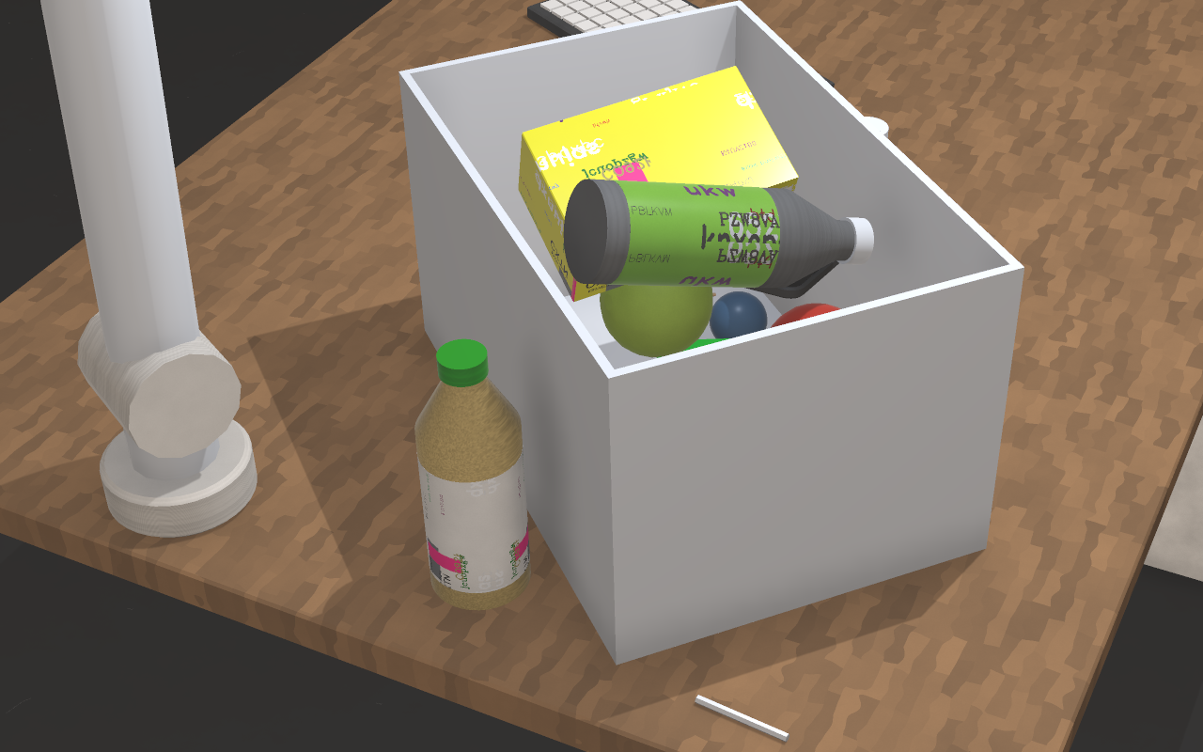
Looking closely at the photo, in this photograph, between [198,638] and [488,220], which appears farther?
[198,638]

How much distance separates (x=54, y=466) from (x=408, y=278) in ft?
1.048

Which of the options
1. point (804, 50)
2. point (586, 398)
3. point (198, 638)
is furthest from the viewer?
point (198, 638)

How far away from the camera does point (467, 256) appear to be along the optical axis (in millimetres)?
1232

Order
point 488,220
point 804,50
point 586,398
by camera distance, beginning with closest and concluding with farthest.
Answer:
1. point 586,398
2. point 488,220
3. point 804,50

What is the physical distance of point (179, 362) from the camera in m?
1.168

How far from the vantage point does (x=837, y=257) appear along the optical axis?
118.4 cm

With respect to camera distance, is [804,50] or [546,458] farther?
[804,50]

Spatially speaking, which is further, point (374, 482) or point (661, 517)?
point (374, 482)

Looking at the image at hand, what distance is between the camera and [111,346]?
1177 mm

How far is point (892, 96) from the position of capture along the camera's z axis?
168.9cm

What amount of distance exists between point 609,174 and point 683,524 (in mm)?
242

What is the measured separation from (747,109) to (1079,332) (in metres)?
0.344

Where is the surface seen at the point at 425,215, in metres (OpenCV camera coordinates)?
(-0.125, -0.113, 1.320)

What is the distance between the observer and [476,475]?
111.1cm

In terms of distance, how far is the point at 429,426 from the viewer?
43.71 inches

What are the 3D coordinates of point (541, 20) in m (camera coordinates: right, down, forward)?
(-0.058, -0.344, 1.808)

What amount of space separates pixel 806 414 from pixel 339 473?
368mm

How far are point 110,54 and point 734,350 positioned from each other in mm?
387

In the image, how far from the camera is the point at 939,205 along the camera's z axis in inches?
44.99

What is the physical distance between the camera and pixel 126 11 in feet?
3.419

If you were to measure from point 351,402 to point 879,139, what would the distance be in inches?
16.76

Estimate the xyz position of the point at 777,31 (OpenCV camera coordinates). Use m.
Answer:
(0.169, -0.331, 1.795)
